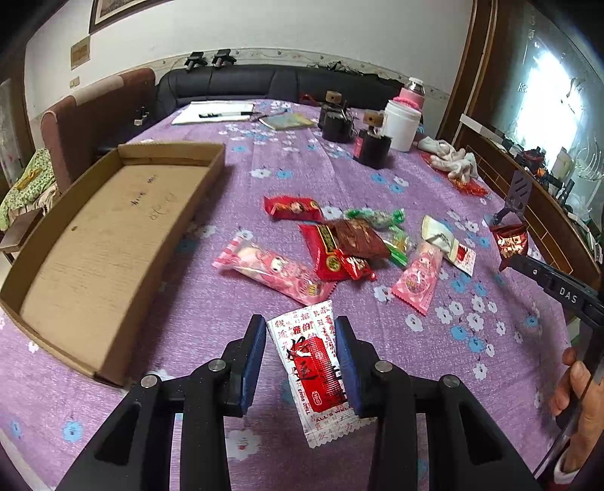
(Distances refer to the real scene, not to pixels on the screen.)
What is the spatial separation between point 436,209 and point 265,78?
1.363m

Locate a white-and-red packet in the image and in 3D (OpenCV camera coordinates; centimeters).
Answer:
[313, 370], at (0.7, 5.4, 10.5)

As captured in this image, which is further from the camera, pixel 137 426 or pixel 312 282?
pixel 312 282

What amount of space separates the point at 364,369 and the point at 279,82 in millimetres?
1537

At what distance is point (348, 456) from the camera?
107mm

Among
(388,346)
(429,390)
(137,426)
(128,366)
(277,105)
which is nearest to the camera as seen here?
(137,426)

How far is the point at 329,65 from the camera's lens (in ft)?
3.802

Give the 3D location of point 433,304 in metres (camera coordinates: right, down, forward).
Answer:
(0.132, 0.043, 0.197)

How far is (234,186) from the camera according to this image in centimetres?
27.2

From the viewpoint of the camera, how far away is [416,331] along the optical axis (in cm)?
17.5

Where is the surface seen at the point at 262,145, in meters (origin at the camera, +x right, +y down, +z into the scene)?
(-0.061, -0.196, 0.359)

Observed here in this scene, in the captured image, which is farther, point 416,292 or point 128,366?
point 416,292

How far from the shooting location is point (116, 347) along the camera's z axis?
0.103 m

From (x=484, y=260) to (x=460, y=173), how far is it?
255mm

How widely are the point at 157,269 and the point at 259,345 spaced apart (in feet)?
0.371

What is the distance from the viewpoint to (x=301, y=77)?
43.75 inches

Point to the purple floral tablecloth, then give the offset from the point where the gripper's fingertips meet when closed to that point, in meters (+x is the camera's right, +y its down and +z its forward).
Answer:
[377, 177], offset (0.126, -0.167, 0.205)

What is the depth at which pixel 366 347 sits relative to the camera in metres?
0.094

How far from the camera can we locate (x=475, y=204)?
0.359m
